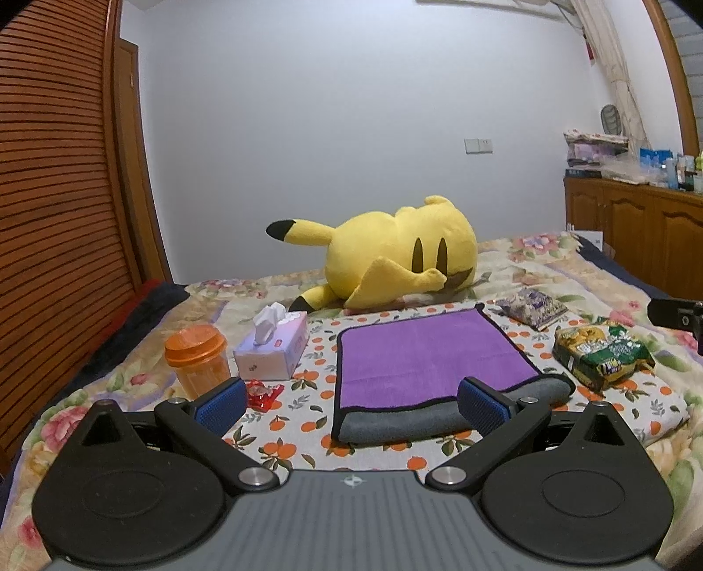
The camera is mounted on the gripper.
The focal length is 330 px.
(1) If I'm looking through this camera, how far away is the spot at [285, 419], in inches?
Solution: 16.2 in.
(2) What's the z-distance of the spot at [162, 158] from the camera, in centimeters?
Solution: 161.9 cm.
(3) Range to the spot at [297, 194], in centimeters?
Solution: 173.2 cm.
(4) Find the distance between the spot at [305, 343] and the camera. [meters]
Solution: 0.602 m.
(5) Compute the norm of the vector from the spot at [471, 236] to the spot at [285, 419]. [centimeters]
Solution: 60.1 cm.
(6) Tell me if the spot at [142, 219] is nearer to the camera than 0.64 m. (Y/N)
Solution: N.
